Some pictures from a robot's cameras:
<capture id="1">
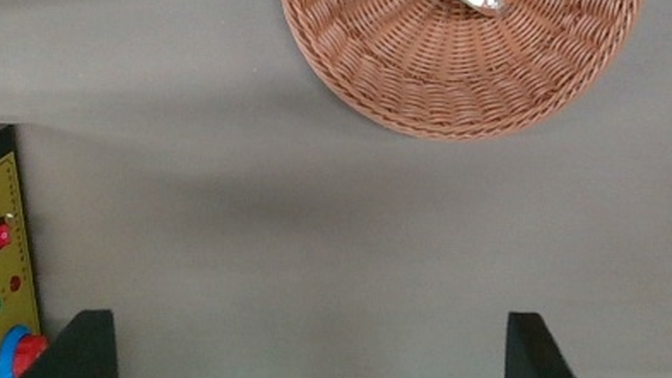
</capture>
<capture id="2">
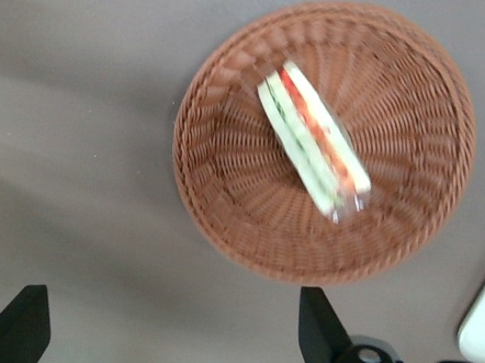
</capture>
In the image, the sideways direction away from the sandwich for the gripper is left.
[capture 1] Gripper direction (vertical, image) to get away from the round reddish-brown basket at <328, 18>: down.
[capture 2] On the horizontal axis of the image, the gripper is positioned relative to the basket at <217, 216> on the left.
